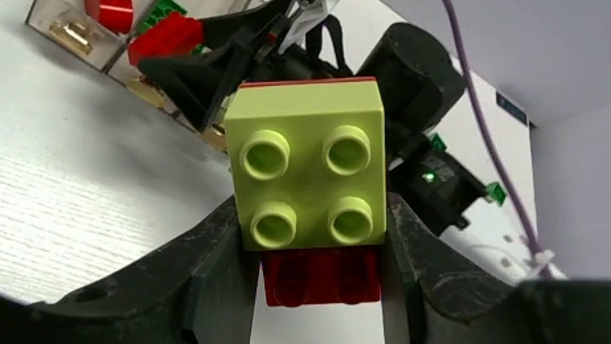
1. Is the yellow-green lego seen at (306,139) over 0.015 metres wide?
Yes.
2. Image-space vertical direction needed to move the yellow-green lego seen at (306,139) onto the red lego seen at (329,274): up or down?
Down.
